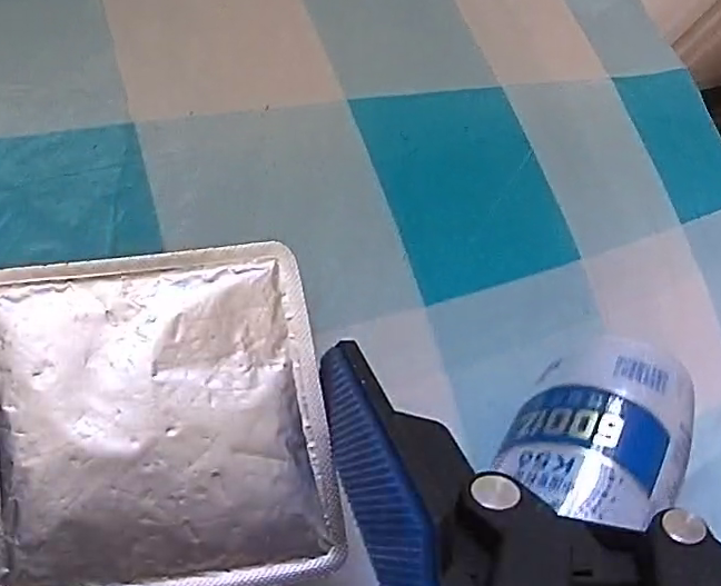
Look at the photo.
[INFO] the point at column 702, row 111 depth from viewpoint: 9.6 inches
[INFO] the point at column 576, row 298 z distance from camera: 7.2 inches
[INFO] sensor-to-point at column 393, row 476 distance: 3.5 inches
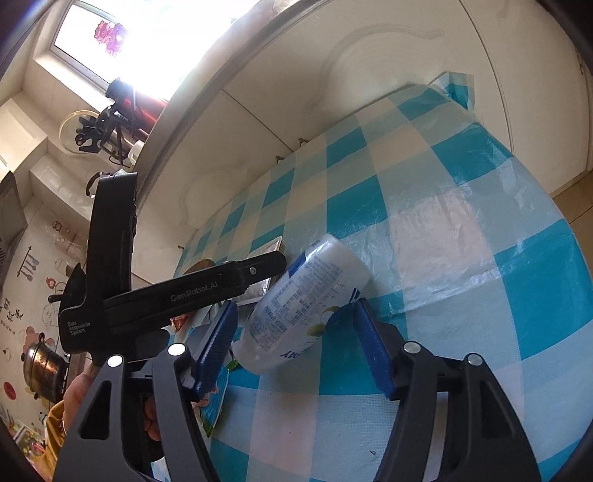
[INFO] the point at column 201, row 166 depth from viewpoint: 15.5 inches
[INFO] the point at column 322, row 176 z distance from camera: 9.8 inches
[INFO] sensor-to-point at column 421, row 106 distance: 7.5 inches
